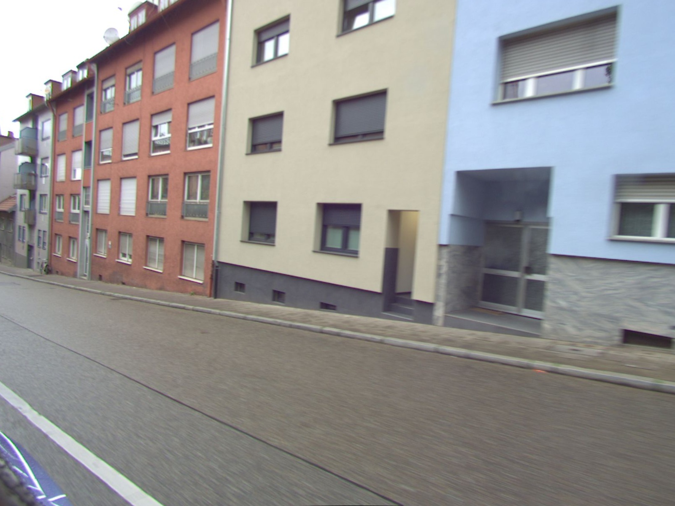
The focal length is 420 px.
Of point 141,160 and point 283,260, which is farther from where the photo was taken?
point 141,160

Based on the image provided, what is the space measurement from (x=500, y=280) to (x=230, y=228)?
914cm

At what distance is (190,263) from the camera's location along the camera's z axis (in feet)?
57.0

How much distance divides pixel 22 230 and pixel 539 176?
44.1 m

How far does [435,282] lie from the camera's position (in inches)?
356

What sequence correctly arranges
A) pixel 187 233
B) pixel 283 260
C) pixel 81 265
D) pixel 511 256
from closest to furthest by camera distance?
pixel 511 256 → pixel 283 260 → pixel 187 233 → pixel 81 265

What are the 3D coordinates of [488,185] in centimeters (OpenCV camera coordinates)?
(356, -155, 975)

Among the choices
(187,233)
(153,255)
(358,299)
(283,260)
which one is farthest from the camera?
(153,255)

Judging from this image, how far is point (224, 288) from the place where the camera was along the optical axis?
15152 mm

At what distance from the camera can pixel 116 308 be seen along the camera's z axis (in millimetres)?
14313

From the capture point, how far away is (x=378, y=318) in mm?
10184

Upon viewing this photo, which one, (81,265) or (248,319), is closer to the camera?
(248,319)

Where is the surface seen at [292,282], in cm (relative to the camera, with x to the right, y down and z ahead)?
(-130, 85, 1248)

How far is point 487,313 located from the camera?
375 inches

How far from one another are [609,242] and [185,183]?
15.6 m

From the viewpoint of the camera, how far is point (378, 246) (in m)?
10.1

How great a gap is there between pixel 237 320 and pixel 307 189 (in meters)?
3.99

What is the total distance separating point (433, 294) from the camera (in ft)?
29.7

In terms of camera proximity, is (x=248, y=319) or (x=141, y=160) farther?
(x=141, y=160)

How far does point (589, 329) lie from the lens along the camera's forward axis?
6992mm

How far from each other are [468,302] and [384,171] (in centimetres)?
361

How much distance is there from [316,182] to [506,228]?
203 inches

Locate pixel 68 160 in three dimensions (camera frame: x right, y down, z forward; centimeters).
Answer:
(-1803, -606, 2909)
